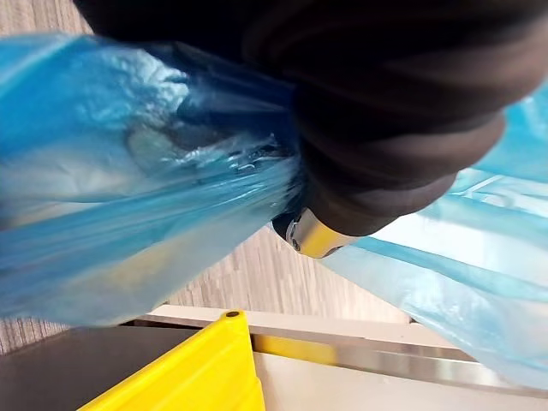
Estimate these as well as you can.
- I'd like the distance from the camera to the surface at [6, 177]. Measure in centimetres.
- 7.4cm
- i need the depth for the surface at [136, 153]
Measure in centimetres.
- 8.4cm
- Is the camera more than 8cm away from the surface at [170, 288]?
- yes
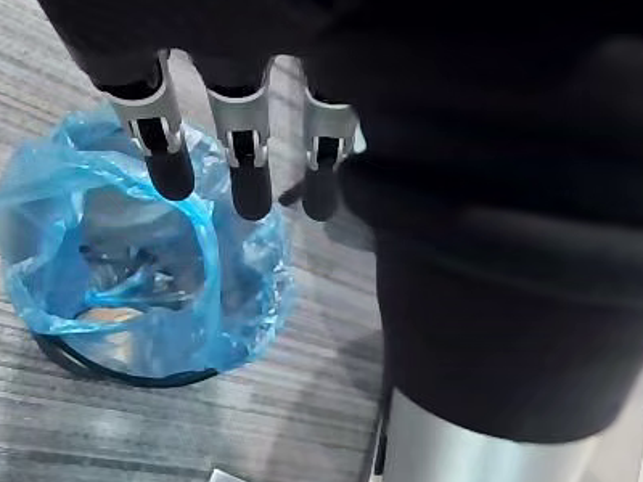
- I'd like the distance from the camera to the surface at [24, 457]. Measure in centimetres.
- 53.2cm
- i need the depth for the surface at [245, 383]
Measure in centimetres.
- 66.9cm
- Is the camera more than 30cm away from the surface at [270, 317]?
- yes
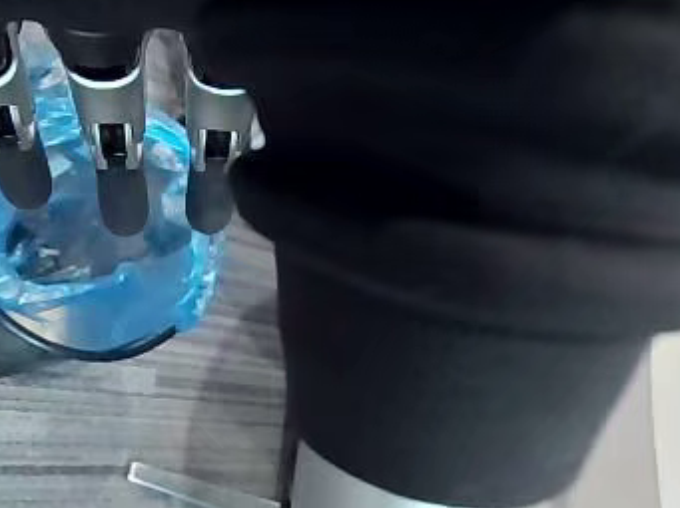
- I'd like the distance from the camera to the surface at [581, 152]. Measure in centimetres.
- 6.1cm
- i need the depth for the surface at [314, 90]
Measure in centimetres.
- 6.3cm
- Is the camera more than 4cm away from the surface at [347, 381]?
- yes
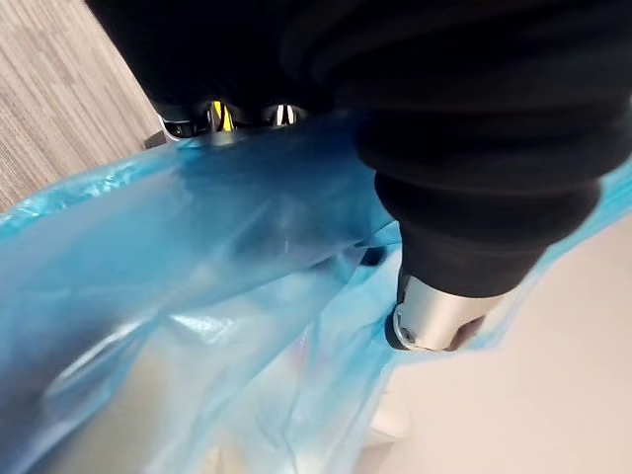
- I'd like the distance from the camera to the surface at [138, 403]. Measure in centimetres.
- 11.7cm
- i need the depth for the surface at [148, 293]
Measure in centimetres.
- 11.0cm
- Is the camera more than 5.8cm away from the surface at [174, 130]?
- yes
